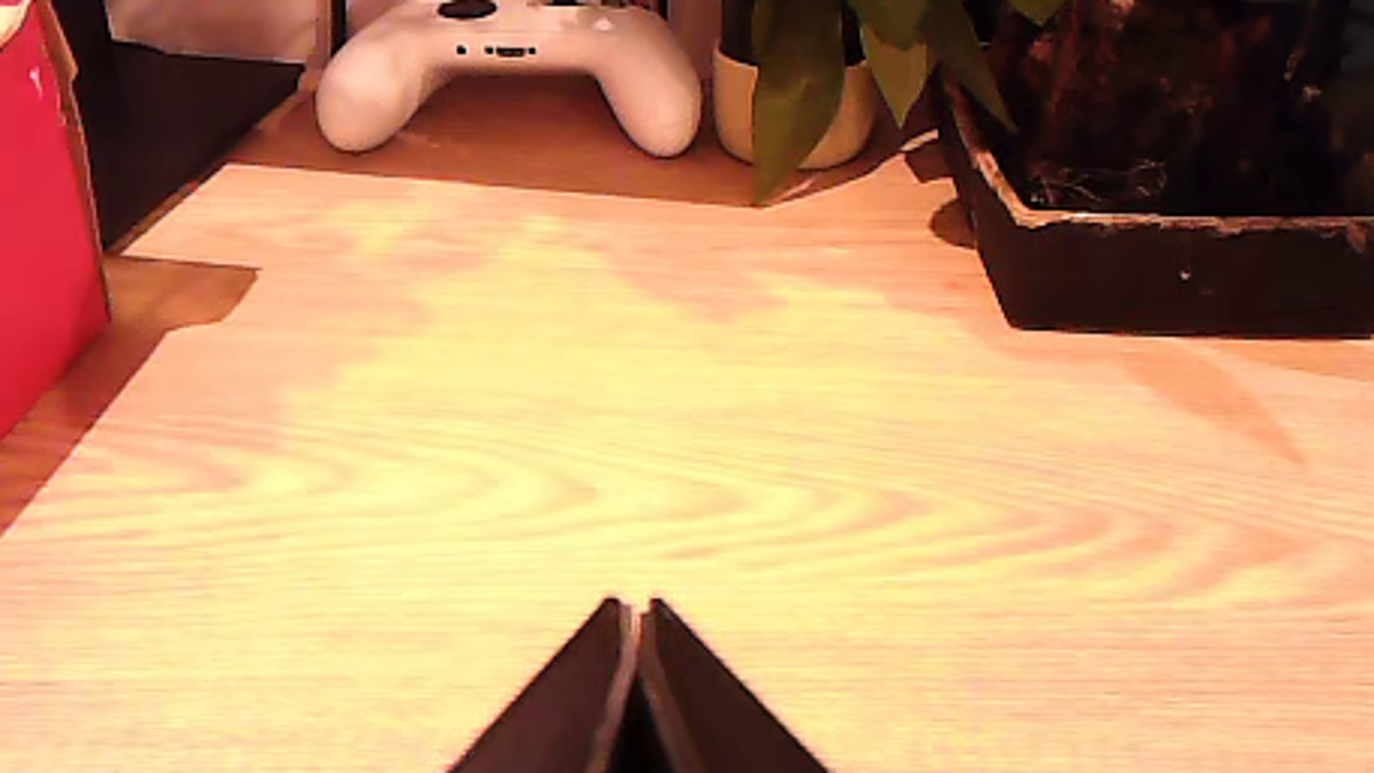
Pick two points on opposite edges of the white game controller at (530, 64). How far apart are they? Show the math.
True size: about 15.1 cm
Endpoints: (329, 62), (690, 66)
Apparent size = sqrt((690 - 329)^2 + (66 - 62)^2) = 361 px
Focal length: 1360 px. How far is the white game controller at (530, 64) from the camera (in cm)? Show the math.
Depth = focal length * true size / apparent size = 1360 * 15.1 / 361 = 56.9 cm
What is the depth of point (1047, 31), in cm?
46.2
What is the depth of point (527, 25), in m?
0.574
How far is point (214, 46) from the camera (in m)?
0.657
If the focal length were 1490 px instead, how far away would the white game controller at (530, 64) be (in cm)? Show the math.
Depth = focal length * true size / apparent size = 1490 * 15.1 / 361 = 62.3 cm
